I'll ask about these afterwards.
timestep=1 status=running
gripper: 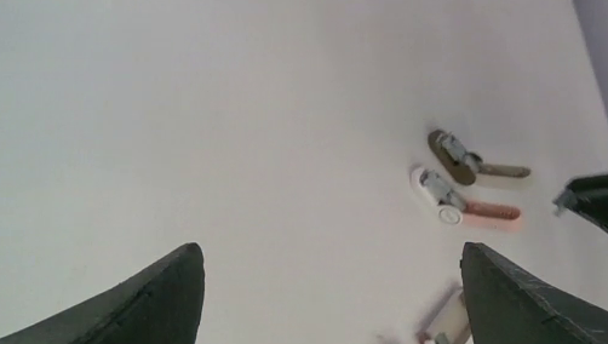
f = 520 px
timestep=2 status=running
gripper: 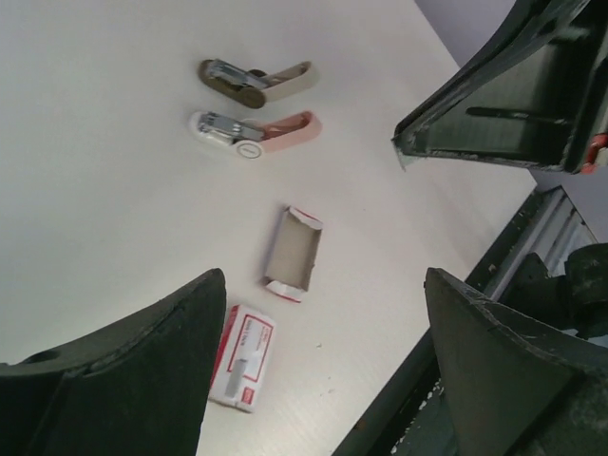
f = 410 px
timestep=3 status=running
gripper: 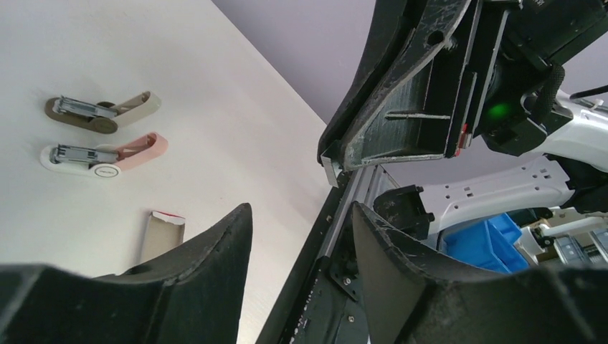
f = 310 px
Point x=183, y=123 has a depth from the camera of 43.5 centimetres.
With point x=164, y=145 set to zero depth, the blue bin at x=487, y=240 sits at 40.6 centimetres.
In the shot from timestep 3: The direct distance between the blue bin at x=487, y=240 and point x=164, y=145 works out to 72.7 centimetres.
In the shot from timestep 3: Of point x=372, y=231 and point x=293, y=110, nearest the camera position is point x=372, y=231.
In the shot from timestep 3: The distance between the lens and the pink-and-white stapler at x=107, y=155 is 31.8 centimetres.
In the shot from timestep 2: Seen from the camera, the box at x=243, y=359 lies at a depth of 28.9 centimetres.
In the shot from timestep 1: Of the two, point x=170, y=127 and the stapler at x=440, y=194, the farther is the stapler at x=440, y=194.
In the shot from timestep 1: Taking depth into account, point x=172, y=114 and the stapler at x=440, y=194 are 26.2 centimetres apart.
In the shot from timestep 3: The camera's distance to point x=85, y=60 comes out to 38.1 centimetres.
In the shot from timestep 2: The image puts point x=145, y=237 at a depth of 30.6 centimetres.
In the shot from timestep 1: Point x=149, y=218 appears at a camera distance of 34.9 centimetres.
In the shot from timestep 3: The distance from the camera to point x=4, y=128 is 28.7 centimetres.
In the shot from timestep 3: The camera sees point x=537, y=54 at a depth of 21.5 centimetres.
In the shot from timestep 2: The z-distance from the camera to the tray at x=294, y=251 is 36.5 centimetres.
